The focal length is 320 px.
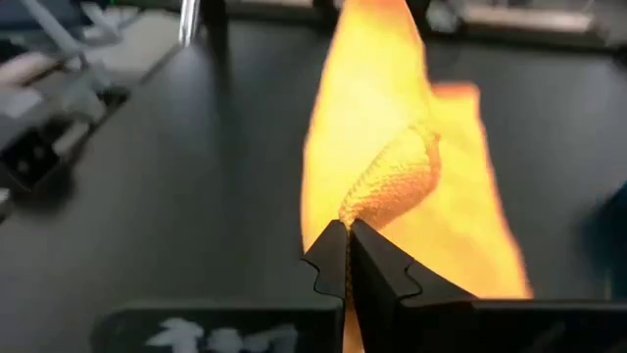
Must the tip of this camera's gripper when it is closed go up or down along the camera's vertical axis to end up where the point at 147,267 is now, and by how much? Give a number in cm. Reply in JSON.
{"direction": "down", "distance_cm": 4.6}

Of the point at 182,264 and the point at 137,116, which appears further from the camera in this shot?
the point at 137,116

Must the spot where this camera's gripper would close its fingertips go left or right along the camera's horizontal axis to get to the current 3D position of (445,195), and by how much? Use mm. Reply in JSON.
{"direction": "right", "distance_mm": 104}

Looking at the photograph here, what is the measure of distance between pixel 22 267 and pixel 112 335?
10.55 inches

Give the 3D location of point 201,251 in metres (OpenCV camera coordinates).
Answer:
(-0.086, 0.055, 0.241)

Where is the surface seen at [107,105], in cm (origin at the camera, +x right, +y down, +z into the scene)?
(-25.0, -8.8, 37.9)

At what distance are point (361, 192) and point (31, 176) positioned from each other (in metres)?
0.30

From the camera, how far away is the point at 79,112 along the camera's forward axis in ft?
1.11

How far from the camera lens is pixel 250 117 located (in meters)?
0.36

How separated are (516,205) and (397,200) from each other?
0.22 metres

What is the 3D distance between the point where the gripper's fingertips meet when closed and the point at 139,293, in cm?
17.8

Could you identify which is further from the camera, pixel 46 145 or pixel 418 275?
pixel 46 145

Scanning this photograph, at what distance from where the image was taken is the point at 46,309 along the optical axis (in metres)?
0.20

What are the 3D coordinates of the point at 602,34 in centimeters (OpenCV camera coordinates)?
(48.5, -24.3, 53.3)

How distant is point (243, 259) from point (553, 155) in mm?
337

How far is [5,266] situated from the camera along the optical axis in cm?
22.4

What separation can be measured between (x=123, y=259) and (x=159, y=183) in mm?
78

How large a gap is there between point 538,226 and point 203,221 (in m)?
0.28

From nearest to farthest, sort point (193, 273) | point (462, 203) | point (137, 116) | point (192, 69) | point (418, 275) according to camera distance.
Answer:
1. point (418, 275)
2. point (193, 273)
3. point (462, 203)
4. point (137, 116)
5. point (192, 69)

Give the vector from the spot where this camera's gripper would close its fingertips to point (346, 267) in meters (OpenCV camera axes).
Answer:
(-0.003, 0.002, -0.037)

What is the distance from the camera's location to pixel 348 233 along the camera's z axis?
0.307 ft

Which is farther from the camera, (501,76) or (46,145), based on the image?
(501,76)

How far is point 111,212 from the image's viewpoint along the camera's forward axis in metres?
0.26

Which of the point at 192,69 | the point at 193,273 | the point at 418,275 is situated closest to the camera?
the point at 418,275

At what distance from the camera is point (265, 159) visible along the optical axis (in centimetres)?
31.7

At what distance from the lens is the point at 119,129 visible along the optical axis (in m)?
0.34

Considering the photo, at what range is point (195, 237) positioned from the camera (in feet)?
0.82
